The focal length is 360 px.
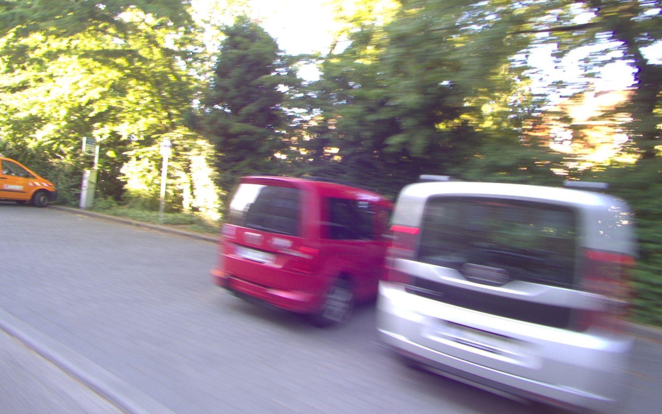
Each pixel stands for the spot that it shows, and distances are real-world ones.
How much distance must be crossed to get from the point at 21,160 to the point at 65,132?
3826mm

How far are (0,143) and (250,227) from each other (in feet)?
59.2

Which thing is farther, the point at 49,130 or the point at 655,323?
the point at 49,130

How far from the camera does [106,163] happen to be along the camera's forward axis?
2048 cm

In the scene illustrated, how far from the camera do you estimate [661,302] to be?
592 cm

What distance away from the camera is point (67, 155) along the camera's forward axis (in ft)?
59.5

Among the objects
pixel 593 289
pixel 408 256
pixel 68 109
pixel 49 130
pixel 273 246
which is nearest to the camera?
pixel 593 289

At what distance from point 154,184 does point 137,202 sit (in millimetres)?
1293

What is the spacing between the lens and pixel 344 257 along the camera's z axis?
458cm

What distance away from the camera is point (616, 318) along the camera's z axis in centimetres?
245

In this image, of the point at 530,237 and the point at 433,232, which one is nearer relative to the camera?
the point at 530,237

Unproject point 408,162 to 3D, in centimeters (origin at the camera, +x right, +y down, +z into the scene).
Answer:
(221, -120, 1017)

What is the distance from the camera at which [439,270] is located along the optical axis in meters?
2.99

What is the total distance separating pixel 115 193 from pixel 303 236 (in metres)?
18.3

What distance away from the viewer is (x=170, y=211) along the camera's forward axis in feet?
53.6

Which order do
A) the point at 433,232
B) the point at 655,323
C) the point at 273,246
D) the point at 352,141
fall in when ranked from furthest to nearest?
the point at 352,141, the point at 655,323, the point at 273,246, the point at 433,232

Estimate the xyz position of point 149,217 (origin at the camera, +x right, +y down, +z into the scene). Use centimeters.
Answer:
(-695, 38, 1395)

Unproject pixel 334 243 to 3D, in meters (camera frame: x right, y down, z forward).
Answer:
(0.05, 0.44, 4.44)

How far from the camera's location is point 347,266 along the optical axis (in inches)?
182

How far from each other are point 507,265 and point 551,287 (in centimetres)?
32

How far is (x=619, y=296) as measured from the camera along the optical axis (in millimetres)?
2494

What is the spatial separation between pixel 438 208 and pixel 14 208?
58.9 feet

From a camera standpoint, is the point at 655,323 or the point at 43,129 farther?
the point at 43,129
